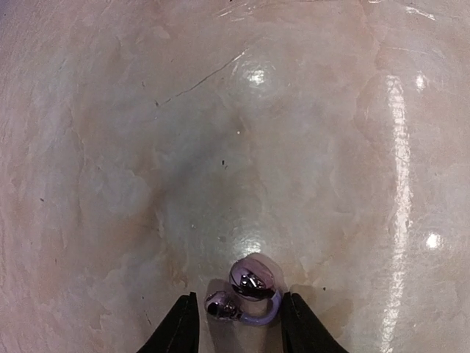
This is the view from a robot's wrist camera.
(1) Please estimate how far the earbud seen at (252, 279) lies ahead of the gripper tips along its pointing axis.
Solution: I'd say 0.5 centimetres.
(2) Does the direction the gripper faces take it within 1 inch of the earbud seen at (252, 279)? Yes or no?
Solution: yes
